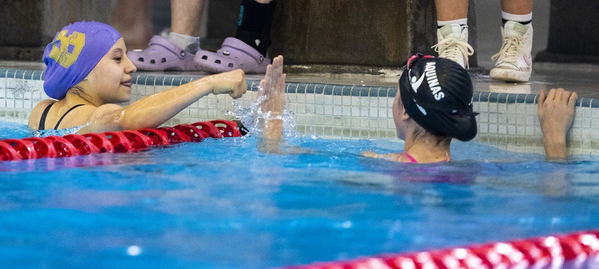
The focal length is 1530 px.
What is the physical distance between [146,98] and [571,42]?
8.15 metres

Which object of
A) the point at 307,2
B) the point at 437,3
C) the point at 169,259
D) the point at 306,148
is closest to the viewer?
the point at 169,259

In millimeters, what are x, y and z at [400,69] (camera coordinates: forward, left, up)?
(11062, -733, 468)

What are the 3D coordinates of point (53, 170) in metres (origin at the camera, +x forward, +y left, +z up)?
(6.19, 1.00, -0.14)

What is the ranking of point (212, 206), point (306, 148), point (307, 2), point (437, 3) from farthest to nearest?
point (307, 2), point (437, 3), point (306, 148), point (212, 206)

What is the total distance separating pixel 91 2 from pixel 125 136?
801cm

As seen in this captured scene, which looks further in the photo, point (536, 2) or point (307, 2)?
point (536, 2)

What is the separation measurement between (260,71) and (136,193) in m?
5.61

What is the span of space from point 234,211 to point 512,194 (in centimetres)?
115

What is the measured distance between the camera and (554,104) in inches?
277

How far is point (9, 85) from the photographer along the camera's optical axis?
396 inches

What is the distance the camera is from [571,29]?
14.7 metres

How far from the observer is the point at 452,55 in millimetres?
8508

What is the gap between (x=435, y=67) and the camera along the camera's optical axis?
593 cm

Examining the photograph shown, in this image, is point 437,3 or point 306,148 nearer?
point 306,148

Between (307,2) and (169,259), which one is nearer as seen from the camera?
(169,259)

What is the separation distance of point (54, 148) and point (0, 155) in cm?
25

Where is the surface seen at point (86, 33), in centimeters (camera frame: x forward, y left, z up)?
(739, 103, 49)

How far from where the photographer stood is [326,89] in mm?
8586

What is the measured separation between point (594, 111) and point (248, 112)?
189 cm

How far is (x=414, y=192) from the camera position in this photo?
18.0ft

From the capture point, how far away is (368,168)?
6320 mm

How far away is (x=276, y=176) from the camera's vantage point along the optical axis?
606 centimetres
